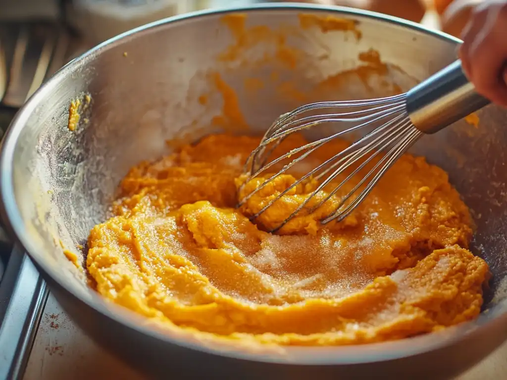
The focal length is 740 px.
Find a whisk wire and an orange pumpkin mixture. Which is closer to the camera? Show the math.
Whisk wire: pixel (340, 162), depth: about 50.2 cm
Orange pumpkin mixture: pixel (290, 266), depth: about 45.1 cm
Compare the depths: 45.1 < 50.2
Closer: orange pumpkin mixture
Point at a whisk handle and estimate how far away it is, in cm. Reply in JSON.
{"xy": [442, 99], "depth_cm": 40.2}
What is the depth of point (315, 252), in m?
0.46
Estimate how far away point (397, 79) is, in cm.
52.2
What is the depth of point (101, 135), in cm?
49.7
